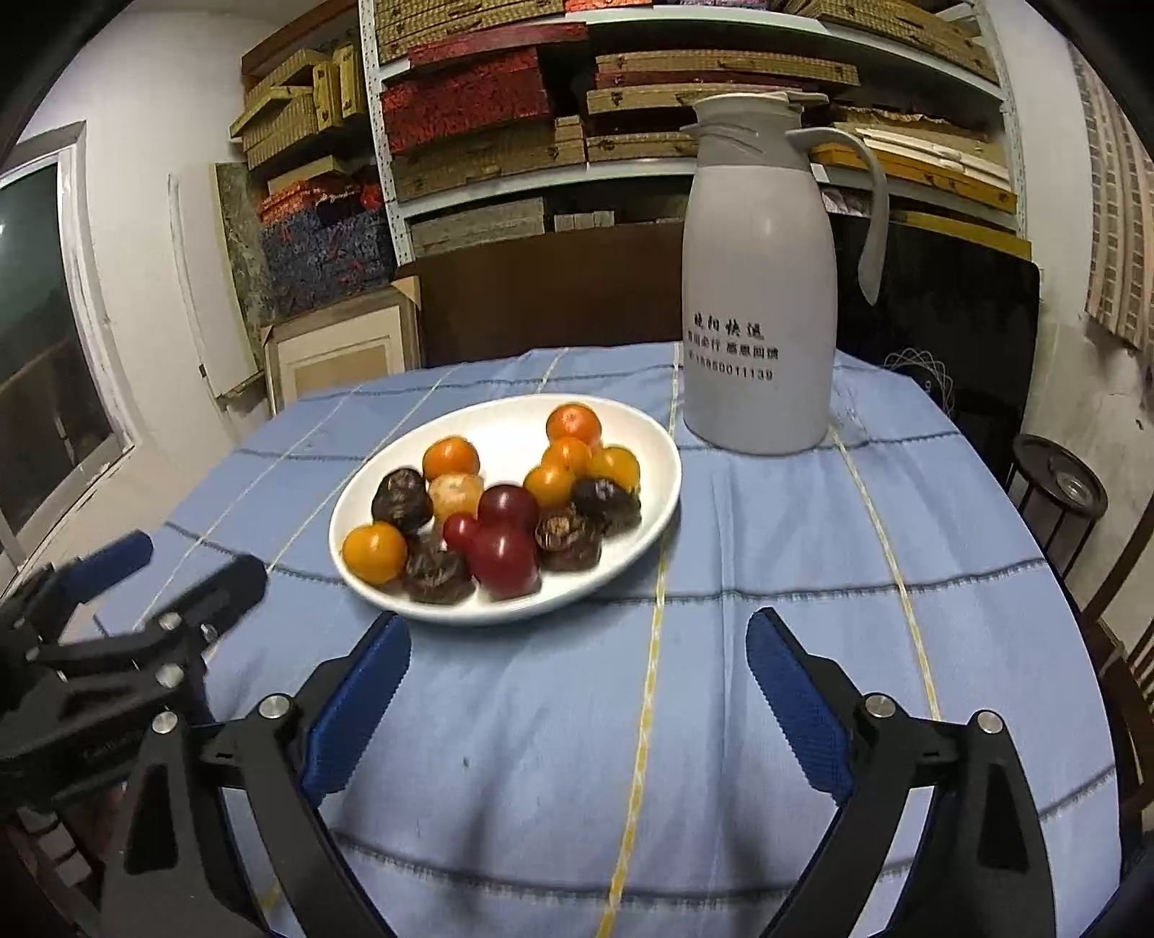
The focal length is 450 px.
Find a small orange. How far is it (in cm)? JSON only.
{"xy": [451, 454], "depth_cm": 32.2}
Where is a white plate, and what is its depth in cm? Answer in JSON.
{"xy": [506, 431], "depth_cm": 40.4}
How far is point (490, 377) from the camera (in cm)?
56.0
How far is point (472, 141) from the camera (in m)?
0.852
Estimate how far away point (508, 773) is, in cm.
17.4
